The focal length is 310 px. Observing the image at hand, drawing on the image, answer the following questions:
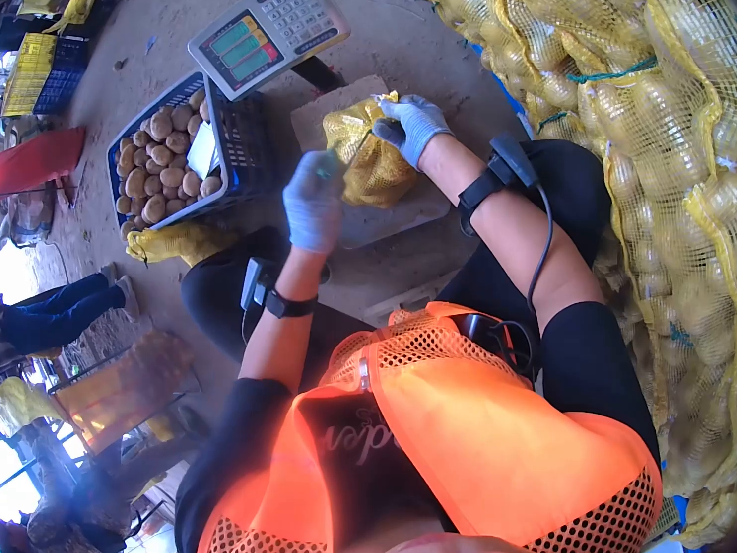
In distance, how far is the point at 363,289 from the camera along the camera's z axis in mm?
897

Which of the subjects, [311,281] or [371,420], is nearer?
[371,420]

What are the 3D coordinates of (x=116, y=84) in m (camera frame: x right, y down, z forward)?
(-1.248, -0.971, 0.899)

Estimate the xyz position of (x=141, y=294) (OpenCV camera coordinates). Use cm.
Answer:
(-108.6, 9.5, 117.1)

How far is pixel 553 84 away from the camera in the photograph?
298mm

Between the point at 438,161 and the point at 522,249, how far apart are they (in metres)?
0.135

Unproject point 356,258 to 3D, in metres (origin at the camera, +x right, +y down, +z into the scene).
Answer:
(-0.035, -0.051, 0.871)

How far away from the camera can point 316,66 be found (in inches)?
20.64

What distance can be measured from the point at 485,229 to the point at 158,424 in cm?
186.8

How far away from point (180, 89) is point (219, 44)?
1.085 ft

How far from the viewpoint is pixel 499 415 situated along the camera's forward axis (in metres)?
0.184

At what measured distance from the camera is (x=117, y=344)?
1.343 m

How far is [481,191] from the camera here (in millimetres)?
302

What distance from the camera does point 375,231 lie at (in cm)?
73.5

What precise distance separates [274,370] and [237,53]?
0.513 meters

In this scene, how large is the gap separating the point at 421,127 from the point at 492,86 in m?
0.521

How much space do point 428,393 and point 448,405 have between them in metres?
0.022

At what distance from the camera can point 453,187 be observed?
0.329m

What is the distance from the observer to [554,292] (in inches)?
11.08
